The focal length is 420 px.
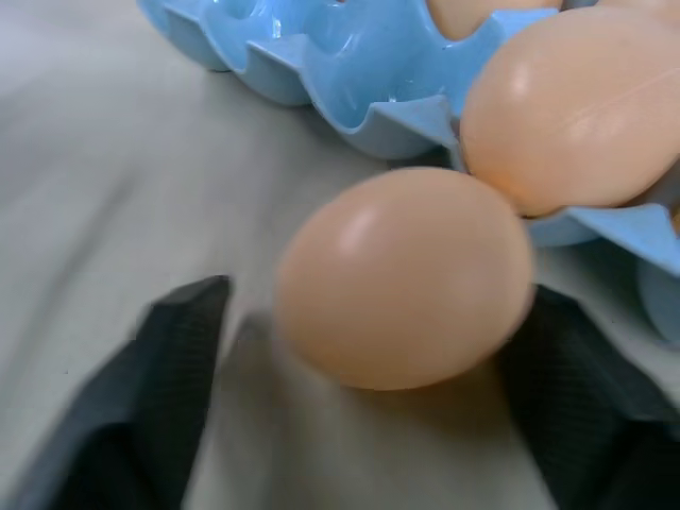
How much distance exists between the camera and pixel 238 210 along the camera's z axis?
0.127m

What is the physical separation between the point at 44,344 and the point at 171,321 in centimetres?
5.6

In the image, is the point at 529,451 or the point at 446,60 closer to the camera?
the point at 529,451

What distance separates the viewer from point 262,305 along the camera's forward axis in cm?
10.6

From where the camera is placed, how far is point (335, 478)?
81 mm

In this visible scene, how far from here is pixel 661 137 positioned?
7.6cm

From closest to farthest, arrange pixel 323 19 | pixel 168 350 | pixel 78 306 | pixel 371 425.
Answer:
pixel 168 350
pixel 371 425
pixel 78 306
pixel 323 19

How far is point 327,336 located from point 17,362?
0.082m

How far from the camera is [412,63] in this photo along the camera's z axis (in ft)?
0.430

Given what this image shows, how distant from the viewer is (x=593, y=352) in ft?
0.211

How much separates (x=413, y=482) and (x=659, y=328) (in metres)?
0.065

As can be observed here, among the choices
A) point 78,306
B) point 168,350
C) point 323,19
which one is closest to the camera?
point 168,350

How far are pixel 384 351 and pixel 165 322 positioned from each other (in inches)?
1.45

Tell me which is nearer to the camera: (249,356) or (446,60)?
(249,356)

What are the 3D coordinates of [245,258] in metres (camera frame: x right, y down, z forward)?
(-0.024, 0.001, 0.115)

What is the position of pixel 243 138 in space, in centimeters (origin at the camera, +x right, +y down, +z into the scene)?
(-3.1, -4.0, 14.7)

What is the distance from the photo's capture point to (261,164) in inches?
5.44

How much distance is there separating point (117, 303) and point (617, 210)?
0.118 meters

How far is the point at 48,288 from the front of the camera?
11.3cm

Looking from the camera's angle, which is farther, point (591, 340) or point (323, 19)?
point (323, 19)

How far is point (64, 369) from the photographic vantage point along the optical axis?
9.8cm

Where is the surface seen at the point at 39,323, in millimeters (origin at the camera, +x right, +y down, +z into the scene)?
(-75, 18, 107)

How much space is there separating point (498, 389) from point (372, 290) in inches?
1.55
